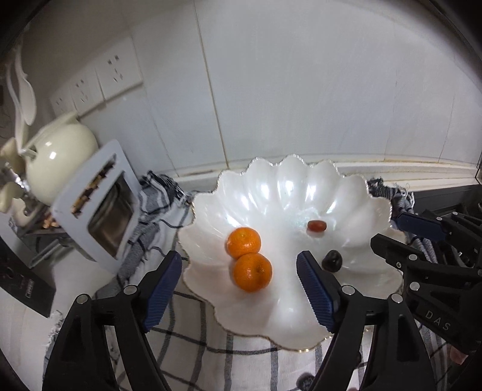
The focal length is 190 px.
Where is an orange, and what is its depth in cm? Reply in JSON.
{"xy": [251, 270], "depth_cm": 19.7}
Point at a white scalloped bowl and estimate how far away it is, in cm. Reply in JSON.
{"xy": [275, 200], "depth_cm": 30.5}
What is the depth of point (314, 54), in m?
0.190
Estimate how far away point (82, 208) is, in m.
0.190
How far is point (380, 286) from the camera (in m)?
0.143
